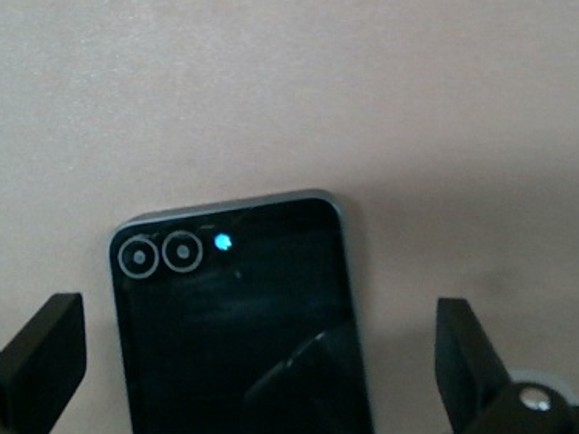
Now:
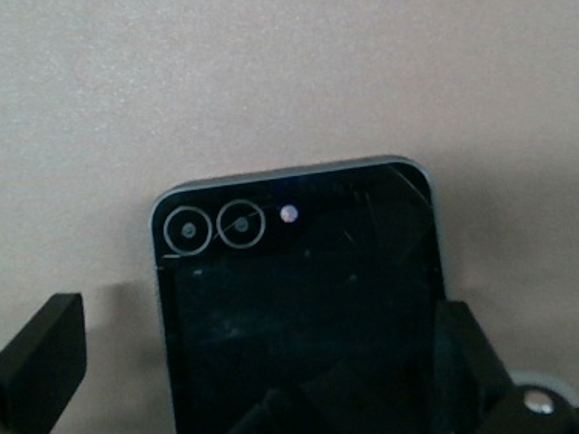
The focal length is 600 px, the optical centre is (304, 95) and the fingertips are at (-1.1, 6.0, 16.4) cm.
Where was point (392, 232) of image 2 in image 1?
[312, 253]
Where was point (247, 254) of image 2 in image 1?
[188, 276]
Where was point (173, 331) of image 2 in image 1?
[128, 341]
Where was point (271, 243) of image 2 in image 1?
[208, 267]
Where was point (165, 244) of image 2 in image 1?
[120, 269]
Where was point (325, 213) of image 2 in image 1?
[252, 241]
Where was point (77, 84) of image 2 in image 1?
[55, 112]
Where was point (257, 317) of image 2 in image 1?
[199, 327]
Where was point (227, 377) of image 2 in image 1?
[176, 379]
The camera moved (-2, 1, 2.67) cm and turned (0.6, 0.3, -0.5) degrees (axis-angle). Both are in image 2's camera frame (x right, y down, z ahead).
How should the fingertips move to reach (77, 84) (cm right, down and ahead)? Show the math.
Match in image 1: (55, 112)
Lens distortion: small
With the camera's turn undone = (55, 112) rotated by (-0.6, -0.3, 0.5) degrees = (51, 116)
Parallax in y = 116 - 84 = 32 px
Pixels from centre = 116 - 95 = 21 px
Depth = (focal length * move down - pixels from centre * move ahead) / parallax = (600 * 1 - 21 * 2.67) / 32 = (600 - 56.07) / 32 = 543.93 / 32 = 17.0 cm
Right of the camera = (x - centre x) * depth / focal length = (77 - 304) * 17.0 / 600 = -6.4 cm
Down from the camera = (y - centre y) * depth / focal length = (84 - 95) * 17.0 / 600 = -0.3 cm
From the fingertips = (right, down, depth) - fingertips = (-6.4, -0.3, 17.0) - (-1.1, 6.0, 16.4) = (-5.3, -6.3, 0.6) cm
If I closed now, would that point be between the fingertips? no
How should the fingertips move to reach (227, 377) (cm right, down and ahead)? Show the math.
Match in image 1: (176, 379)
Lens distortion: small
With the camera's turn undone = (176, 379) rotated by (-0.6, -0.3, 0.5) degrees = (170, 386)
Parallax in x = 170 - 227 = -57 px
Pixels from centre = 170 - 304 = -134 px
Depth = (focal length * move right - pixels from centre * move ahead) / parallax = (600 * (-2) - (-134) * 2.67) / (-57) = (-1200 - (-357.78)) / (-57) = -842.22 / (-57) = 14.8 cm
Right of the camera = (x - centre x) * depth / focal length = (227 - 304) * 14.8 / 600 = -1.9 cm
Down from the camera = (y - centre y) * depth / focal length = (377 - 95) * 14.8 / 600 = 7.0 cm
From the fingertips = (right, down, depth) - fingertips = (-1.9, 7.0, 14.8) - (-1.1, 6.0, 16.4) = (-0.8, 1.0, -1.6) cm
If I closed now, would that point be between the fingertips? yes
